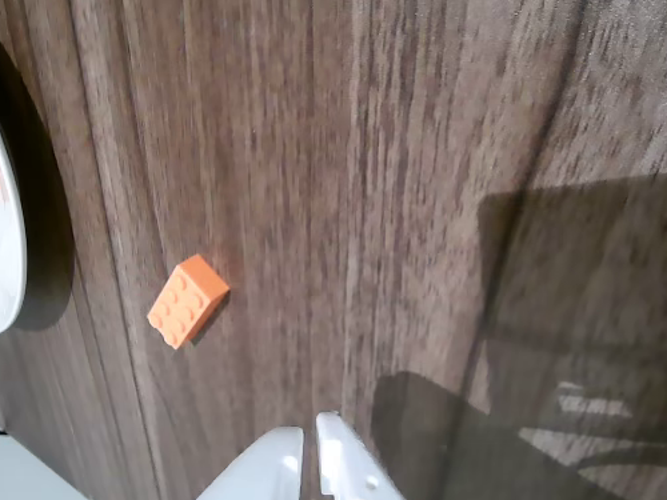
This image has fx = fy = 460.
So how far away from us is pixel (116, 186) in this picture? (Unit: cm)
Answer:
16.8
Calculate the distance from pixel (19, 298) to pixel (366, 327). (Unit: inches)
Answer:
6.1
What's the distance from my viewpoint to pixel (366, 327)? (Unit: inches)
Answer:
5.3
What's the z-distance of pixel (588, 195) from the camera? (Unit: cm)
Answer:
10.0
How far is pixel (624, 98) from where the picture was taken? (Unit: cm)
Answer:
9.2
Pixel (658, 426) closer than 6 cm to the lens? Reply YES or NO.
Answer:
NO
